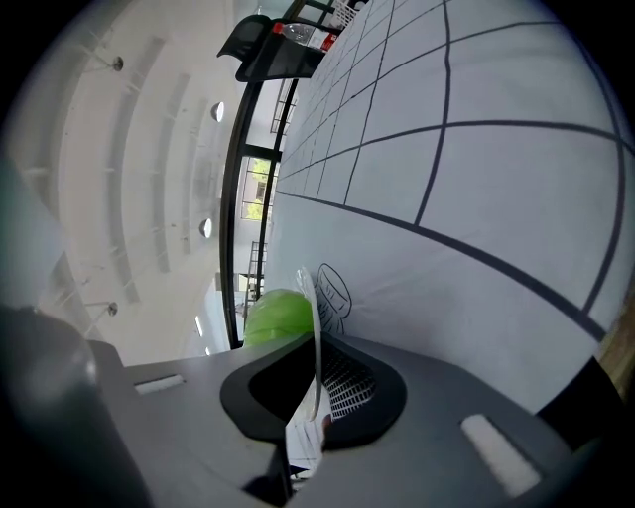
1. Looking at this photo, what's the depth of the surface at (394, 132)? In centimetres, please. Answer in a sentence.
The estimated depth of the surface at (394, 132) from the camera is 7.2 centimetres.
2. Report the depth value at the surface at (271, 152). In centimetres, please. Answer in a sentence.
The surface at (271, 152) lies at roughly 67.2 centimetres from the camera.
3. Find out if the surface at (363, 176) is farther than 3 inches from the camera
Yes.
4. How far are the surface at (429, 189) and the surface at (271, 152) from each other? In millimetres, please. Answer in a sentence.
Between the surface at (429, 189) and the surface at (271, 152), the distance is 853 millimetres.
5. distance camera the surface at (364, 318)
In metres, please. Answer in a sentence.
In camera coordinates, the surface at (364, 318) has a depth of 0.091 metres.
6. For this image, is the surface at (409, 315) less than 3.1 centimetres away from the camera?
No.
